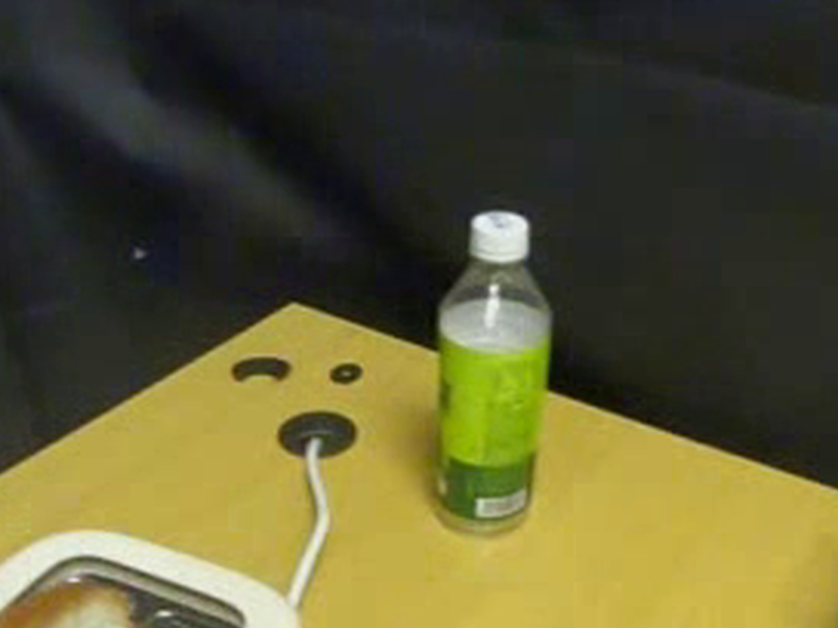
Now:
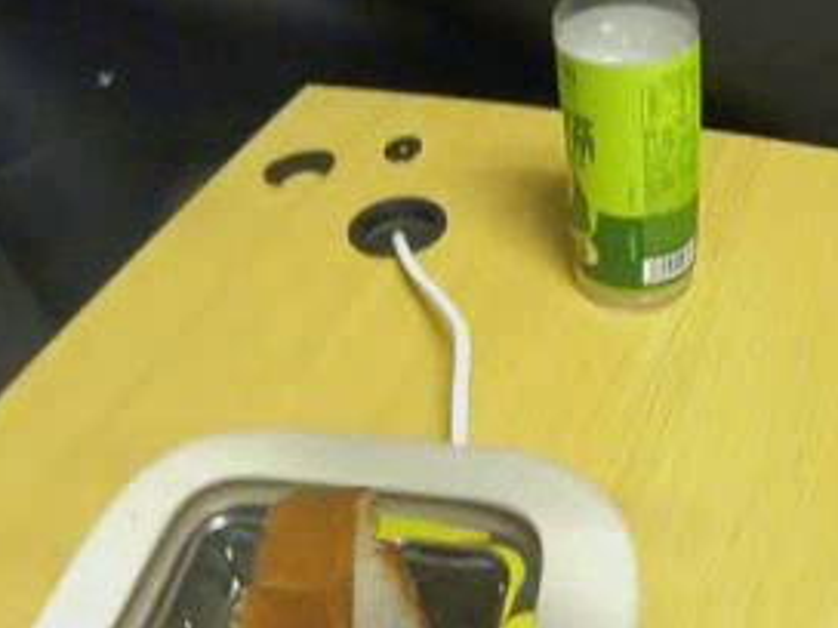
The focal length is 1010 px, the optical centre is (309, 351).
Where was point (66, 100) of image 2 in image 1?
[101, 263]
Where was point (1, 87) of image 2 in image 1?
[51, 237]
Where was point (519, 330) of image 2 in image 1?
[372, 532]
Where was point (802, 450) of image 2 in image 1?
out of view
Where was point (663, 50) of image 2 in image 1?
[519, 342]
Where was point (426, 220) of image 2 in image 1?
[341, 433]
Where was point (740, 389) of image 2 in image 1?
[516, 605]
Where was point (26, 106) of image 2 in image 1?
[67, 257]
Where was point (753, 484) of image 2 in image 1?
out of view
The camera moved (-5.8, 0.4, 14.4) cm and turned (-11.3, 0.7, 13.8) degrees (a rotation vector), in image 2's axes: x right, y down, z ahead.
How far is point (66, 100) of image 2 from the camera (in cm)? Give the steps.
Match in image 1: (101, 263)
Lens distortion: too large to triangulate
Estimated depth ~ 84.7 cm
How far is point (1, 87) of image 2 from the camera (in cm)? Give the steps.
Match in image 1: (51, 237)
Lens distortion: too large to triangulate
Estimated depth ~ 82.5 cm
